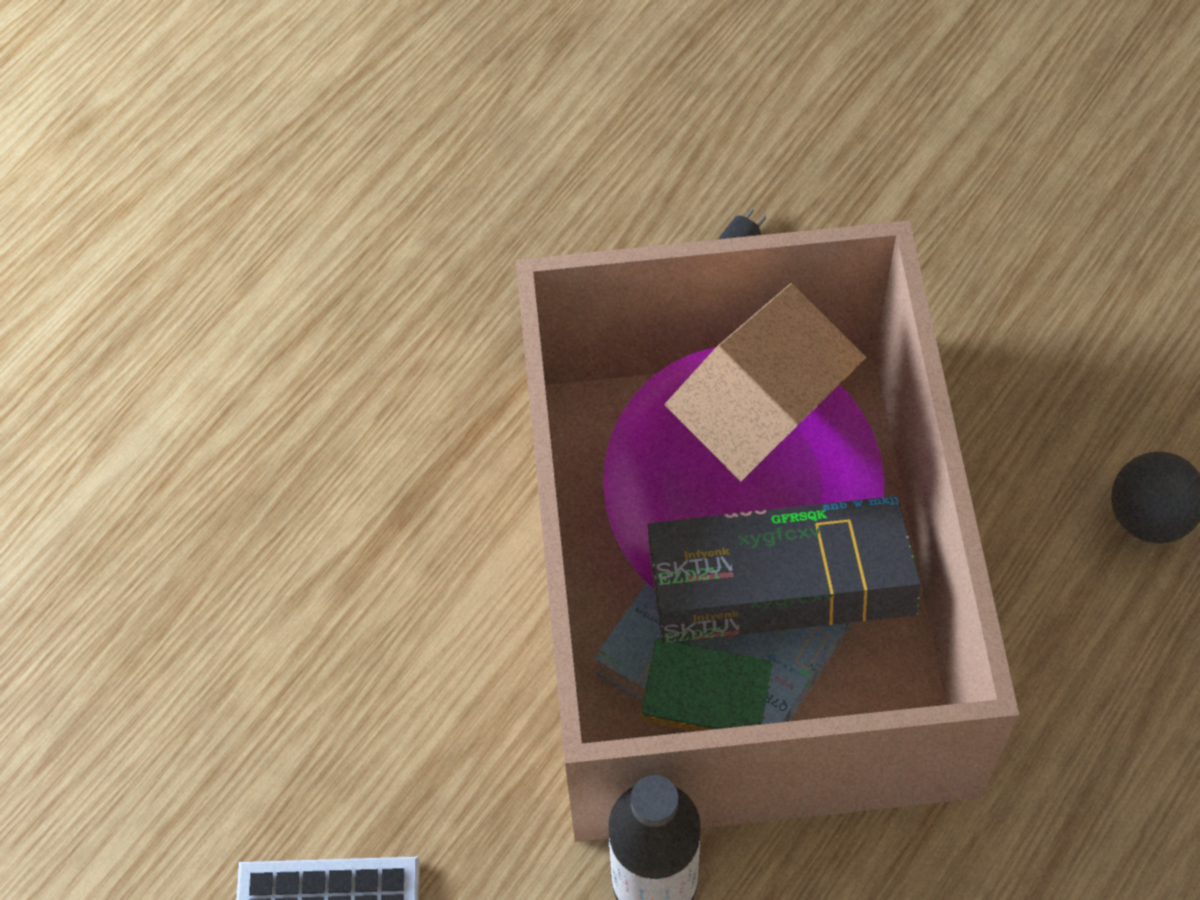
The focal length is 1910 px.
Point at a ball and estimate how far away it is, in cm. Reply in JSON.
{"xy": [1157, 497], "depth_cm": 144.3}
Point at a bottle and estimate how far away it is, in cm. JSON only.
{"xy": [654, 842], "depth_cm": 123.1}
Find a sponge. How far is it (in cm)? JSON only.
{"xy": [704, 688], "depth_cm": 136.6}
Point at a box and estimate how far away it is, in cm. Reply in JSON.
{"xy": [764, 380], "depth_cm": 134.4}
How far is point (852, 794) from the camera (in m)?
1.363
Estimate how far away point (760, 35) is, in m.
1.757
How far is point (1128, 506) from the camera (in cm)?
145.7
